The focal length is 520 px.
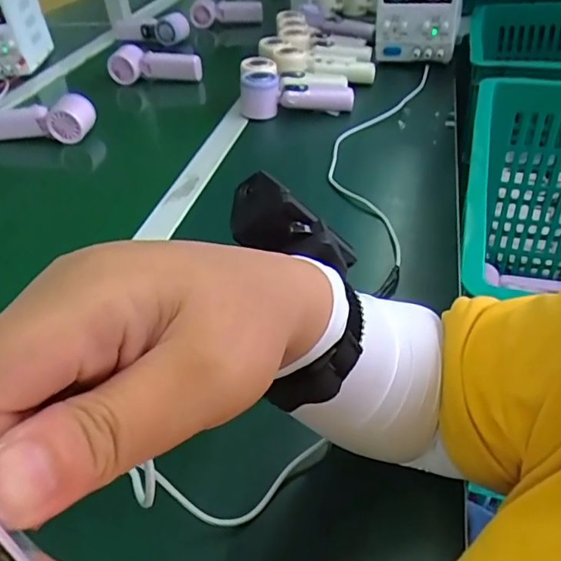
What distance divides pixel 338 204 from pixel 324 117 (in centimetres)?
25.1

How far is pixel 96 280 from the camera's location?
123mm

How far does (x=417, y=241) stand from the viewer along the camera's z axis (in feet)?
1.757

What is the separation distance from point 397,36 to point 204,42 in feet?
2.072

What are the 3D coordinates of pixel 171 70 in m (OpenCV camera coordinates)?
(-0.207, -0.399, 0.994)

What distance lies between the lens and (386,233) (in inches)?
21.25

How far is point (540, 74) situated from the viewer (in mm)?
687

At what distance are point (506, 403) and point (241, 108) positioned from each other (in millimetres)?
696

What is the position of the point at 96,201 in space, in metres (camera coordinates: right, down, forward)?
(-0.305, -0.132, 0.865)

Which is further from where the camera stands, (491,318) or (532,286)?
(532,286)

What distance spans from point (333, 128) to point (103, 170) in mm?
371

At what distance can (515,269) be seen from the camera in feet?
2.881

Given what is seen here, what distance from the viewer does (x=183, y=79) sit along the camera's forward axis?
39.41 inches

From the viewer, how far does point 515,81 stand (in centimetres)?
70.0

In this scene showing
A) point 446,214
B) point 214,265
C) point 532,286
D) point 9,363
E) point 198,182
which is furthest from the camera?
point 532,286

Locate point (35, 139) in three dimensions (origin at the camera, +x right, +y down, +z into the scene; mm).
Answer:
(-390, -225, 834)

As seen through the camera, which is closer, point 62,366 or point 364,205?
point 62,366

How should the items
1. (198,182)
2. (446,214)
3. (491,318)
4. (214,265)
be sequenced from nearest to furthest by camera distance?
(214,265) → (491,318) → (446,214) → (198,182)

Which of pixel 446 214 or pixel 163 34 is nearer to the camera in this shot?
pixel 446 214

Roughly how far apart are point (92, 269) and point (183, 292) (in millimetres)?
22

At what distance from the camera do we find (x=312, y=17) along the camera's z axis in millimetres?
1115

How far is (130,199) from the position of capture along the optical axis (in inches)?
34.86

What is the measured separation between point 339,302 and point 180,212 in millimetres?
450
